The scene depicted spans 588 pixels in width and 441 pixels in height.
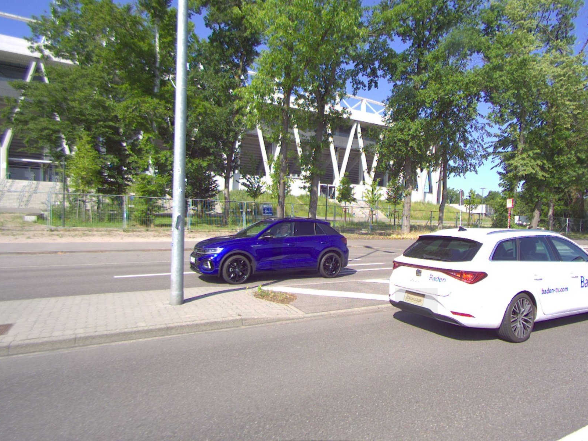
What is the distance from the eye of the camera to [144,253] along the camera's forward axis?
45.4 feet

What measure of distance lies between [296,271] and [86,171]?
2334cm

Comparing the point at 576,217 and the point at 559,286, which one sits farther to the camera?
the point at 576,217

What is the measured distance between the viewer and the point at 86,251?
1375 centimetres

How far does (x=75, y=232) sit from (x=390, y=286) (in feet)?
61.4

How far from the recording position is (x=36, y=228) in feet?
64.5

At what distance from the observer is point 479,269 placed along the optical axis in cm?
427

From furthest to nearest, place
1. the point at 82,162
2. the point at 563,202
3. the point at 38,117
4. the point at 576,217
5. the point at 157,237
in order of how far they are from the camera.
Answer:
1. the point at 563,202
2. the point at 576,217
3. the point at 38,117
4. the point at 82,162
5. the point at 157,237

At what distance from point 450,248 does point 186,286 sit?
5.08 metres

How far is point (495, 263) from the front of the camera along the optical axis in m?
4.43

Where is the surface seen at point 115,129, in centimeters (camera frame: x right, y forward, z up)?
(-1533, 3252, 760)

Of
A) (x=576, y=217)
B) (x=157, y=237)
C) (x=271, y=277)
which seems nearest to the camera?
(x=271, y=277)

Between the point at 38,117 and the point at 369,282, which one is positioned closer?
the point at 369,282

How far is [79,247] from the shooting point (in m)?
14.0

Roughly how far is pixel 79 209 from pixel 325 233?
26690 millimetres

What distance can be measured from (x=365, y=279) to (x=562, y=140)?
3601 centimetres

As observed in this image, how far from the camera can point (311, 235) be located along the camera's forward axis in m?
9.50

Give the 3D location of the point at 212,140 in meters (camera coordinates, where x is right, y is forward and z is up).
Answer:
(-5.97, 27.47, 5.72)

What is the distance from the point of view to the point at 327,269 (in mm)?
10819

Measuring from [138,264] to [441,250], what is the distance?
9873 millimetres

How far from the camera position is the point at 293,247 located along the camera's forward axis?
359 inches

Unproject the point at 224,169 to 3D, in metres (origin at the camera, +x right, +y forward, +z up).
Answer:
(-5.50, 29.50, 3.94)

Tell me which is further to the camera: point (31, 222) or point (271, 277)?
point (31, 222)
